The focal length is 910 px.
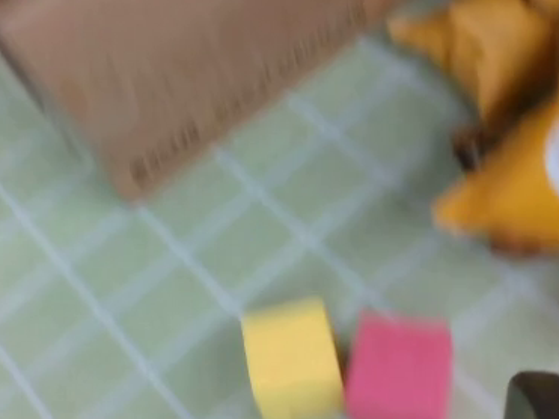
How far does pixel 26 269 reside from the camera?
45.2 cm

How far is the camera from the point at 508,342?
1.262 feet

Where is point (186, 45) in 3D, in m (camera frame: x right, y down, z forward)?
(-0.040, -0.070, 0.389)

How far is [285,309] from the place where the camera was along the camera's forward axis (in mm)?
412

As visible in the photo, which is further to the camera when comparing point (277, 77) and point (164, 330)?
point (277, 77)

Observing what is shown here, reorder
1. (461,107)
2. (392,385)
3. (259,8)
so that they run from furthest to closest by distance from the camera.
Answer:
(461,107) → (259,8) → (392,385)

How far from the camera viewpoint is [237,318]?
41.4cm

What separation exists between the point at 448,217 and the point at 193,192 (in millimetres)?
145

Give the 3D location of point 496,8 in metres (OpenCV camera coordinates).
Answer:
(0.100, -0.093, 0.432)

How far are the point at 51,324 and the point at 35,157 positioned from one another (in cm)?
10.4

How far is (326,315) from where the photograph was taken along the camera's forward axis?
36.8cm

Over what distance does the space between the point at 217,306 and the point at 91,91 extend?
0.117 meters

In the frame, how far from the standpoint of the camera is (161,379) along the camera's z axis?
406mm

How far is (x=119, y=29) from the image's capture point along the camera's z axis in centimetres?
35.8

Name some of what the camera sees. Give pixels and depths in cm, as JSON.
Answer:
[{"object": "yellow block", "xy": [293, 360], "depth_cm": 36.1}]

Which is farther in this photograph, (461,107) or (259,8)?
(461,107)

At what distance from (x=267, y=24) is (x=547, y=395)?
1.086 feet

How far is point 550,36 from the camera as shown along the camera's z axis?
0.430m
